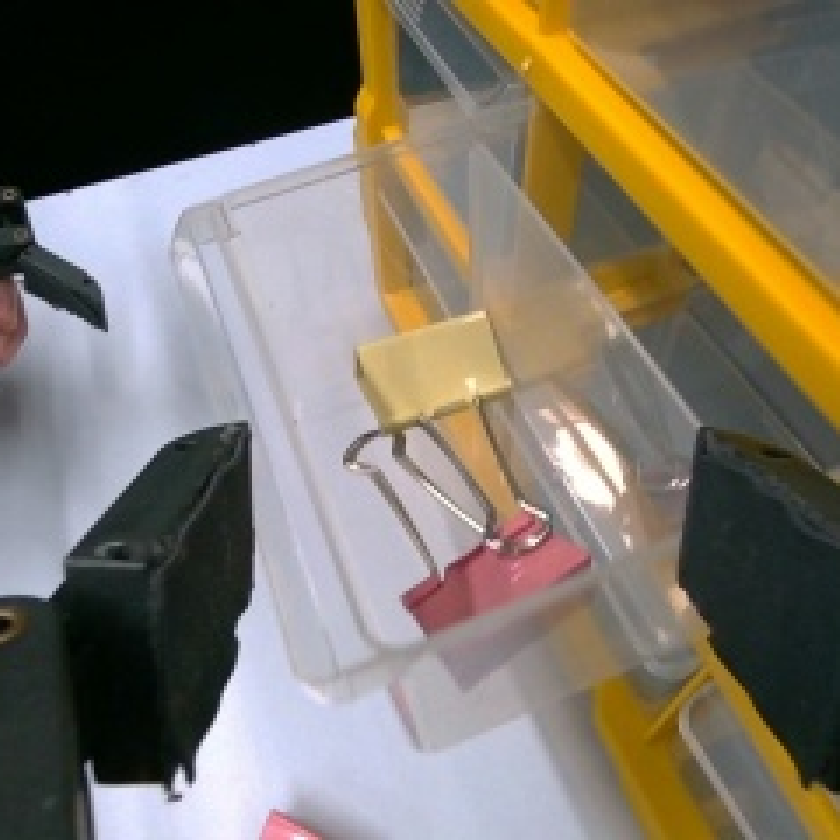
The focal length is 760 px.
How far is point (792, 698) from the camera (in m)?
0.077
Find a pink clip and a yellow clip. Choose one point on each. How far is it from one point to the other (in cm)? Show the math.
Pink clip: pixel (495, 579), depth ~ 18.9 cm
Yellow clip: pixel (435, 369), depth ~ 22.3 cm
Difference in the image plane ~ 5.6 cm
Depth difference = 22.3 - 18.9 = 3.4 cm
Distance = sqrt(difference in the image plane**2 + depth difference**2) = sqrt(5.6**2 + 3.4**2) = 6.6 cm
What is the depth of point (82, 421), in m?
0.394
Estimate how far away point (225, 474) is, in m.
0.088
